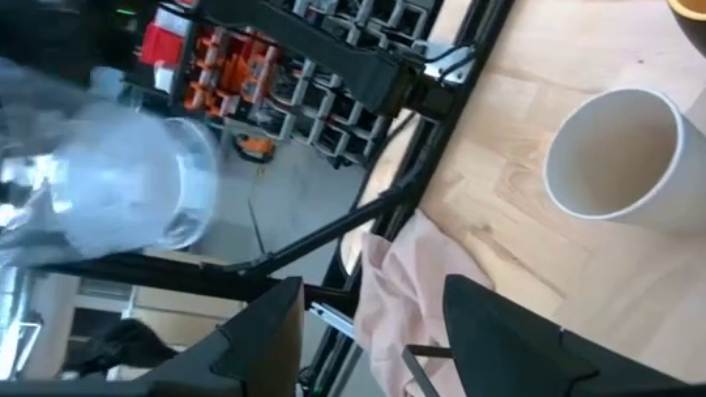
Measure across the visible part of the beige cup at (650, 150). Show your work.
True size ~ 7.5 cm
Edges: (639, 225), (659, 92)
Size in pixels = sqrt((659 - 639)**2 + (225 - 92)**2) = 134 px
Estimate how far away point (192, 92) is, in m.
2.12
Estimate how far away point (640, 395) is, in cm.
4.6
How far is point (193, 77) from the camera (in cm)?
208.1
